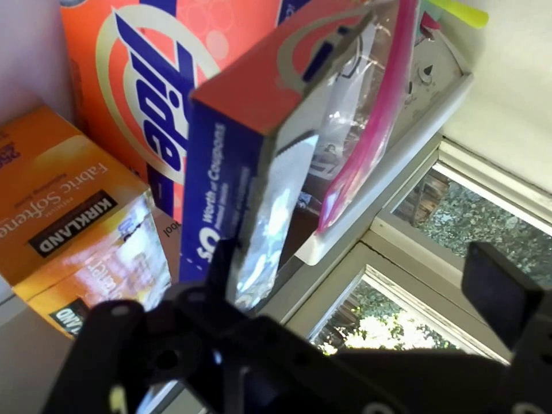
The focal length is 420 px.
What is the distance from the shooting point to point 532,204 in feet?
4.00

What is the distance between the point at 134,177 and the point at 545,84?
1.06m

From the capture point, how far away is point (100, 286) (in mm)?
312

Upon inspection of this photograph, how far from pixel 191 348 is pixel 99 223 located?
0.19 metres

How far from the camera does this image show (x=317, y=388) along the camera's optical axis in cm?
7.4

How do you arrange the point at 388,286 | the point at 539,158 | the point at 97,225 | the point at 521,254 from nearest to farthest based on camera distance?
the point at 97,225 < the point at 388,286 < the point at 539,158 < the point at 521,254

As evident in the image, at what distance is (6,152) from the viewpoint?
30.2 cm

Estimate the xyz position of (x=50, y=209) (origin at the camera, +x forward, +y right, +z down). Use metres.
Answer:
(0.278, -0.150, 0.001)

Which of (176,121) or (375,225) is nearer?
(176,121)

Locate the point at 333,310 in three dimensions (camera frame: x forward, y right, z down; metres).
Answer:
(0.916, 0.125, 0.224)

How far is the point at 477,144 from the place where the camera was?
3.987 ft

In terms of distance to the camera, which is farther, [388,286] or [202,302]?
[388,286]

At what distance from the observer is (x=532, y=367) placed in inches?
3.22

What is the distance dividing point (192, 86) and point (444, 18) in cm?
100.6

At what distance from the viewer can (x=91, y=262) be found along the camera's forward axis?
290mm

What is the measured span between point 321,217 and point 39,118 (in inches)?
9.33

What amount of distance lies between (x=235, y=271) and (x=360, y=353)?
0.06 metres

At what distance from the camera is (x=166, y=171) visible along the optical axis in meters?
0.31

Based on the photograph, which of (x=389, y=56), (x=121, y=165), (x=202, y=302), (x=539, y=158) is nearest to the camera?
(x=202, y=302)

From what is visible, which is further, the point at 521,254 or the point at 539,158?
the point at 521,254

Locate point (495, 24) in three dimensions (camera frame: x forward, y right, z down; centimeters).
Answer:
(99.1, 51.0, -42.5)

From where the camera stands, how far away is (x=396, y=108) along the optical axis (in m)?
0.25

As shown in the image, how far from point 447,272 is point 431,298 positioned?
0.249 feet
